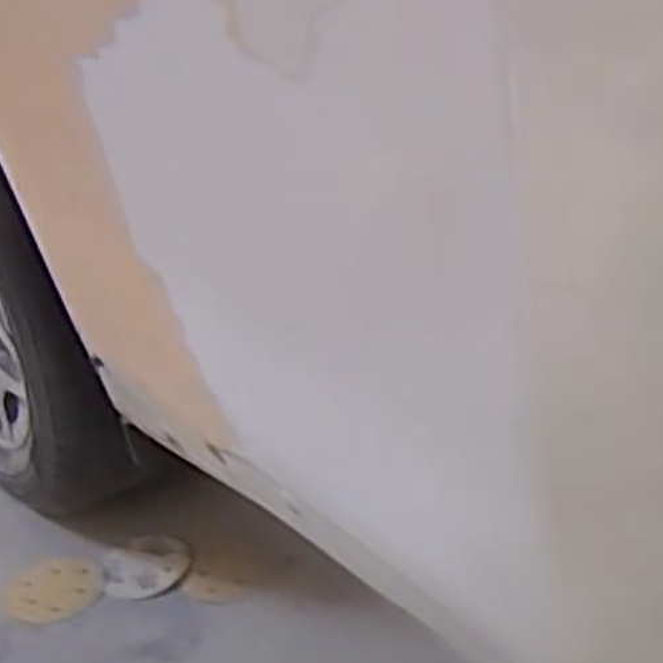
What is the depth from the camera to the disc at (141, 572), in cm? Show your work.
Opposite edges: (101, 563), (191, 563)
True span parallel to the image plane ≈ 12.2 cm
Span in pixels = 191 − 101 = 90 px
Focal length ≈ 1060 px
Depth = focal length × true span ÷ span in pixels = 1060 × 12.2 ÷ 90 = 143.7 cm
